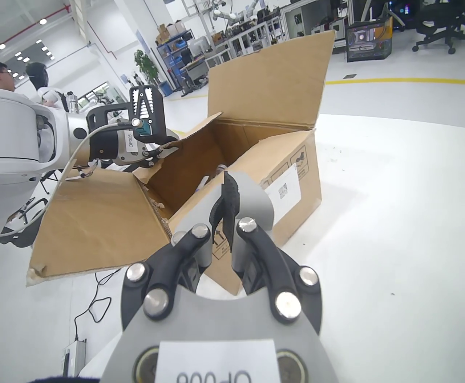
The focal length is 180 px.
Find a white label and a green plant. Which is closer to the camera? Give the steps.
White label: at (284, 194), depth ~ 25.7 cm
Green plant: at (146, 65), depth ~ 592.9 cm
Compare the depths: 25.7 < 592.9
Answer: white label
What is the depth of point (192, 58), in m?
5.042
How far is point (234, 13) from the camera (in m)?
3.986
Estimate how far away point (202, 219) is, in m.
0.095
